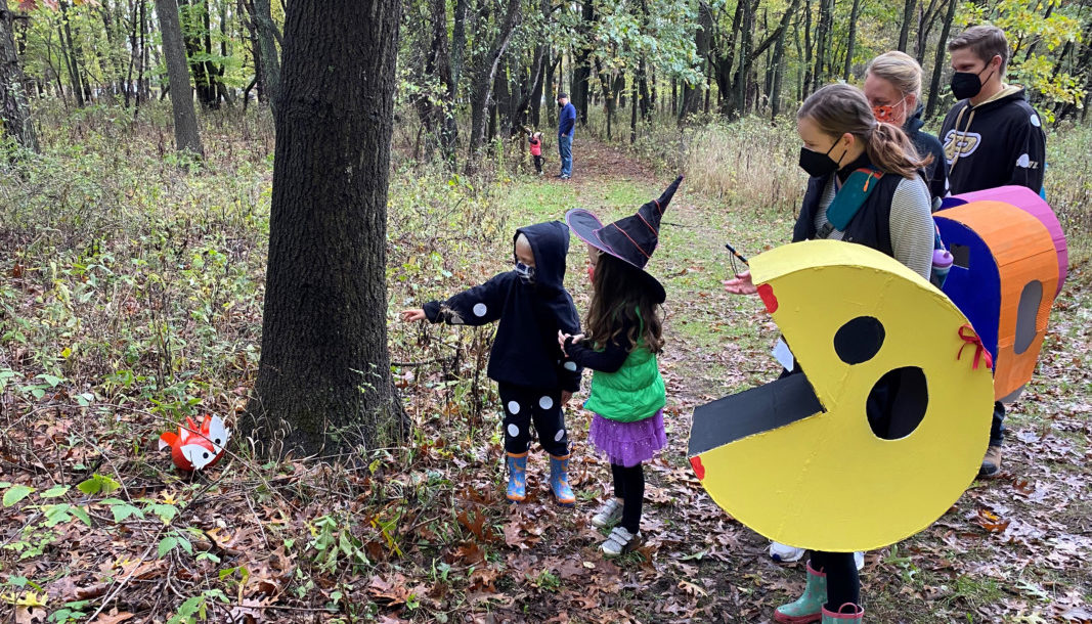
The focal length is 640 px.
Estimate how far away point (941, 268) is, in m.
2.79
